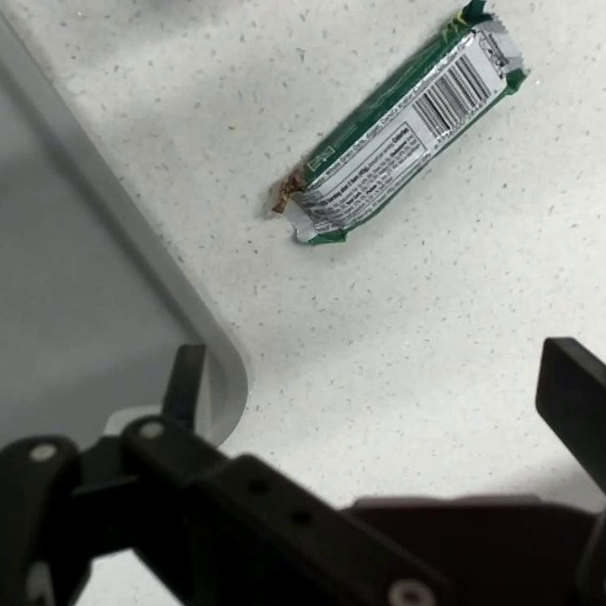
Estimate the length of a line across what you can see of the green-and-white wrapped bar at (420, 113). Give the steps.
Actual size ~ 13.4 cm
Edge pixels: (294, 231), (507, 32)
Apparent size = sqrt((507 - 294)**2 + (231 - 32)**2) = 291 px
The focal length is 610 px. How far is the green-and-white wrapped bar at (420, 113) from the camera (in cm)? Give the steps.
Depth = focal length * actual size / apparent size = 610 * 13.4 / 291 = 28.1 cm
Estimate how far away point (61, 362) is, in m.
0.333
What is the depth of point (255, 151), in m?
0.299
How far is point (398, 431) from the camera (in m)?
0.410
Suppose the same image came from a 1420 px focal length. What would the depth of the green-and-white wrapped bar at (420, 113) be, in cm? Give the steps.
Depth = focal length * actual size / apparent size = 1420 * 13.4 / 291 = 65.4 cm
